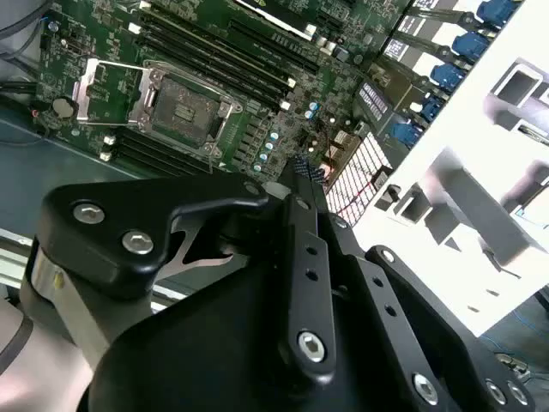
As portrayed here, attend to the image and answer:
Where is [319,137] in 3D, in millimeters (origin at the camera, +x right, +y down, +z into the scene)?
(48, -69, 352)

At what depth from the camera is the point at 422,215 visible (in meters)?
0.372

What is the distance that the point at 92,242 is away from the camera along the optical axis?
0.068 meters

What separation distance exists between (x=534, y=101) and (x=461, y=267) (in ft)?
0.755

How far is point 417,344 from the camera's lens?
75 mm

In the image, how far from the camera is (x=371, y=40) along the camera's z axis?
0.303 metres

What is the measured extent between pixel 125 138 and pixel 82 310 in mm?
327

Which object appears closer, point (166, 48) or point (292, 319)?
point (292, 319)

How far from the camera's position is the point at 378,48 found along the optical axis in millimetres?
306

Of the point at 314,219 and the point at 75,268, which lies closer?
the point at 75,268

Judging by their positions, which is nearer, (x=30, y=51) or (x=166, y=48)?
(x=166, y=48)

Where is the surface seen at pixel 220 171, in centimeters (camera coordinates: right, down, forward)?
(-5.8, -3.7, 38.0)

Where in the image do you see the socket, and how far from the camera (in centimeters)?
(184, 106), 34.1 centimeters

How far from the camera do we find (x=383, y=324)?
76mm

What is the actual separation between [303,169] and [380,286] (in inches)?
3.07

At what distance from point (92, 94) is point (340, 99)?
0.248 meters

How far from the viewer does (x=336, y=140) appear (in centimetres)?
33.9

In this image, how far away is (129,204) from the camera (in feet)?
0.269
